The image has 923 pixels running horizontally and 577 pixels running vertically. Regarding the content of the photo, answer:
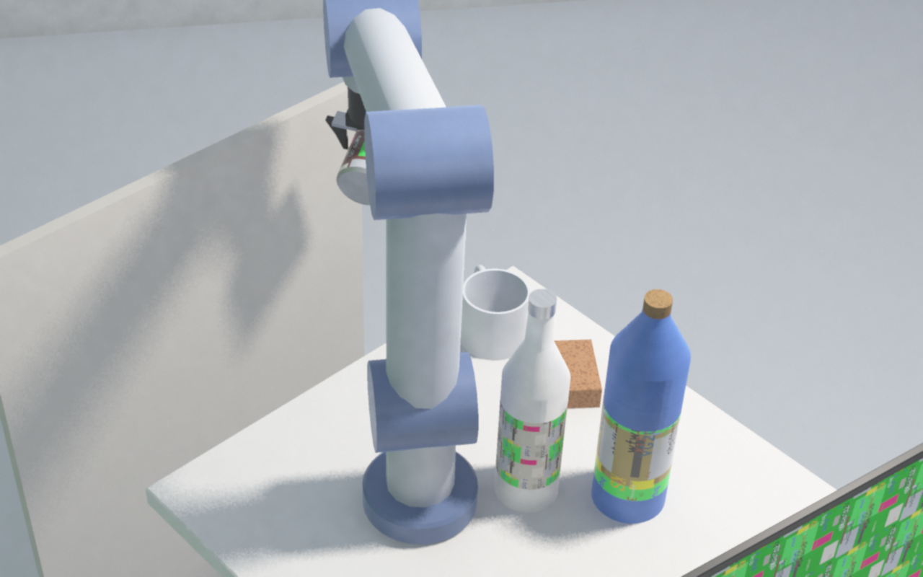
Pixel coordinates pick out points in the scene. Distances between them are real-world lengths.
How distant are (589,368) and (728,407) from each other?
3.983 feet

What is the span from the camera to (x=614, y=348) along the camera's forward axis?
5.418 ft

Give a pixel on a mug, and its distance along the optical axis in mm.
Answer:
(492, 327), 1939 mm

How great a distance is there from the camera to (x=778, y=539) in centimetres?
122.7

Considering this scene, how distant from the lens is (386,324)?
1.597m

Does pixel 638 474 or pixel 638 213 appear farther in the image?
pixel 638 213

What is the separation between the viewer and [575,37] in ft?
13.426

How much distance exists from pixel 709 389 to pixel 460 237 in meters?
1.709

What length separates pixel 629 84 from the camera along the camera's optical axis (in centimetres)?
393.2

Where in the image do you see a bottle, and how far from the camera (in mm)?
(532,413), 1680 mm

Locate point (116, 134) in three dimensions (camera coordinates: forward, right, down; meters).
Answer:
(3.703, -0.833, -0.372)

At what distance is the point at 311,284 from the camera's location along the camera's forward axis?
2382 mm

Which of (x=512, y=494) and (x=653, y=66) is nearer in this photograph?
(x=512, y=494)

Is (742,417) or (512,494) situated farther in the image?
(742,417)

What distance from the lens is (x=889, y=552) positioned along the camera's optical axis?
1.379m

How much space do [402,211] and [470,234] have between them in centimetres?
202.8

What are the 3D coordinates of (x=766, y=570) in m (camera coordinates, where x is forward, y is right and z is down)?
(1.248, 0.248, 0.229)

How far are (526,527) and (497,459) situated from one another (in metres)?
0.086

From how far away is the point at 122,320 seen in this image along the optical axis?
83.61 inches
